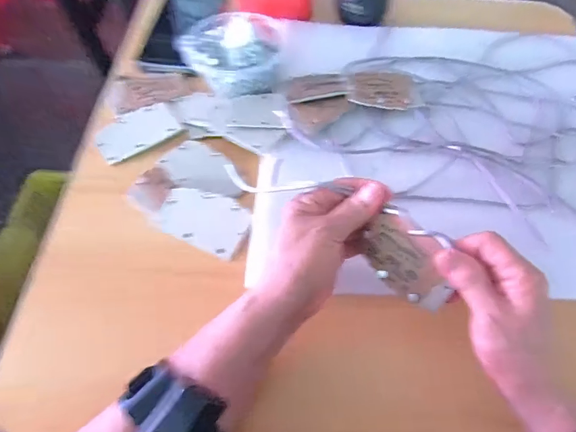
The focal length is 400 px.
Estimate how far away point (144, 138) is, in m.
0.417
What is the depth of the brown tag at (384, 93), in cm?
43.9
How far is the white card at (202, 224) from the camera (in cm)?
37.8
